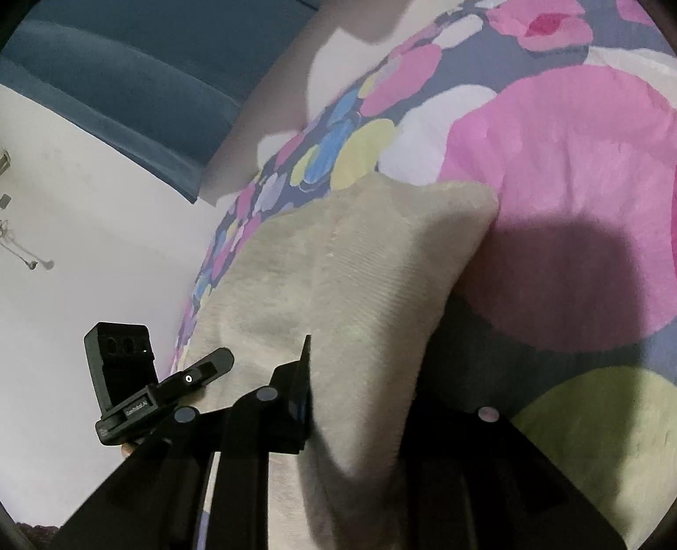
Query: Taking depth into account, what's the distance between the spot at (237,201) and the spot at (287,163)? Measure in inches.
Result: 12.9 in
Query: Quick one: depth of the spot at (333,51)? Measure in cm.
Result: 41.9 cm
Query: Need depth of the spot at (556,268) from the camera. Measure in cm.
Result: 7.6 cm
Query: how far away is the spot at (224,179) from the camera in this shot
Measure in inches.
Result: 29.5 in
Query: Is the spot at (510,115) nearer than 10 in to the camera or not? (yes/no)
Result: yes
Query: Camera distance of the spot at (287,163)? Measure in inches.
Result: 20.0 in
